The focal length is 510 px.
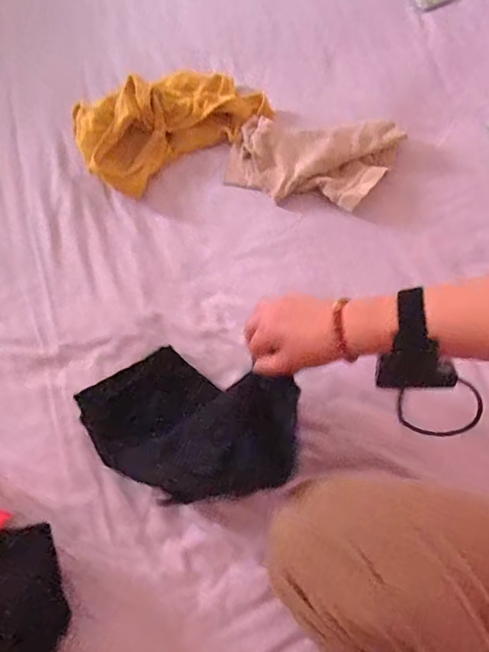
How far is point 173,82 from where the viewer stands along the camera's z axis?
2.507 ft

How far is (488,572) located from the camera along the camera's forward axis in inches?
15.96

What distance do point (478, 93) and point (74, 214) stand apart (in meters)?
0.653

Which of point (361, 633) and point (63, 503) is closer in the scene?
point (361, 633)

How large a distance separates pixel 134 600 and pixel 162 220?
1.542ft

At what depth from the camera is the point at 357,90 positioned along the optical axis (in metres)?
0.832

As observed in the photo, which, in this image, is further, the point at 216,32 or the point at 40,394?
the point at 216,32

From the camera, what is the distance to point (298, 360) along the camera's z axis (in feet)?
1.598

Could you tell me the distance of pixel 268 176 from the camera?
72.3 centimetres

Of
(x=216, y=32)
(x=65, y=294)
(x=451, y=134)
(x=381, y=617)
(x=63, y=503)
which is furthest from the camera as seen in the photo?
(x=216, y=32)

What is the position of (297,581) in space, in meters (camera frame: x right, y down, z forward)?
(0.045, 0.217, 0.433)

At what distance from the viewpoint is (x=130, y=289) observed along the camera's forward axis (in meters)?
0.667

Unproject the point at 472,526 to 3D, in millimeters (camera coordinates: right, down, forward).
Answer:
(192, 169, 430)

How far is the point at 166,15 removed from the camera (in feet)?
3.002

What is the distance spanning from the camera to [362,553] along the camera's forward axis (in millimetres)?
424

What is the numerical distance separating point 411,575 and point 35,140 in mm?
739

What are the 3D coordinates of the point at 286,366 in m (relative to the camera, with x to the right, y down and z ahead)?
(0.041, 0.039, 0.495)

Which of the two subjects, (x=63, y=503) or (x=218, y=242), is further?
(x=218, y=242)

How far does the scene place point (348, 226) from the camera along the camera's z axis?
0.700 metres

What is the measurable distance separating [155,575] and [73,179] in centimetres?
53.8

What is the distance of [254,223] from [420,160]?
0.868 feet

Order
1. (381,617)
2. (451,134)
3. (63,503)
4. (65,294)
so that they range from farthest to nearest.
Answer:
(451,134) → (65,294) → (63,503) → (381,617)
